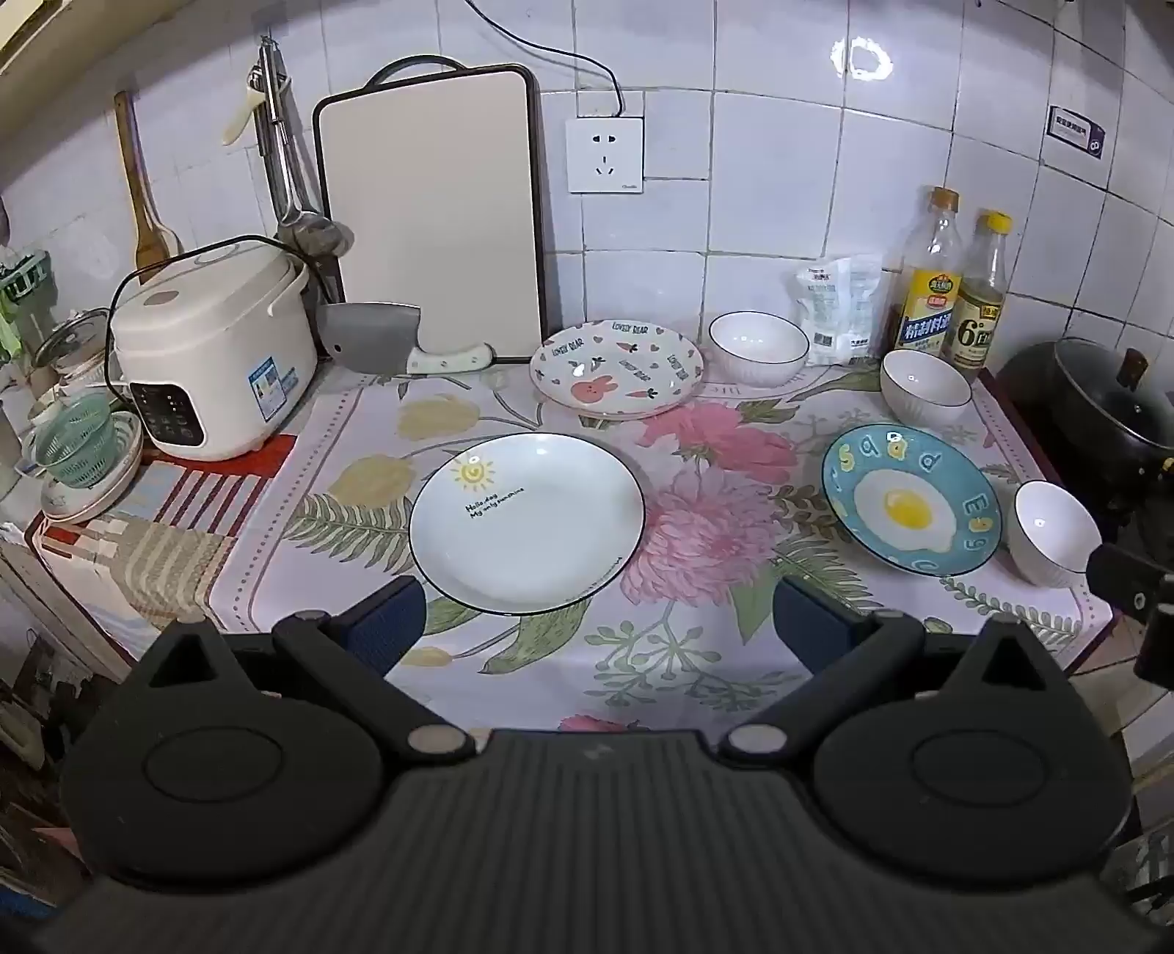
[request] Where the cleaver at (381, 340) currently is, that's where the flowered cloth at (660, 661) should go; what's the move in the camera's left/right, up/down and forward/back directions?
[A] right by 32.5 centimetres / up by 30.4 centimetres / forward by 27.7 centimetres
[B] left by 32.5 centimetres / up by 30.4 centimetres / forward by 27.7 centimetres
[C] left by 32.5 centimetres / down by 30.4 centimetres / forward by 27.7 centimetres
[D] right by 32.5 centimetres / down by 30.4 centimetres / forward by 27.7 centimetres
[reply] [B] left by 32.5 centimetres / up by 30.4 centimetres / forward by 27.7 centimetres
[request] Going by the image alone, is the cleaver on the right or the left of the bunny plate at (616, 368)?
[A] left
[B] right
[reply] [A] left
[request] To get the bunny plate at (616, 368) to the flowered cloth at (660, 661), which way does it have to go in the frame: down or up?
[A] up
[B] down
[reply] [B] down
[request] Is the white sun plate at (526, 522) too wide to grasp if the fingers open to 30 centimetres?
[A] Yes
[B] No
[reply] [B] No
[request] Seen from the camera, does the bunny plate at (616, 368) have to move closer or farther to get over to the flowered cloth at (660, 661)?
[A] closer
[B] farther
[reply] [A] closer
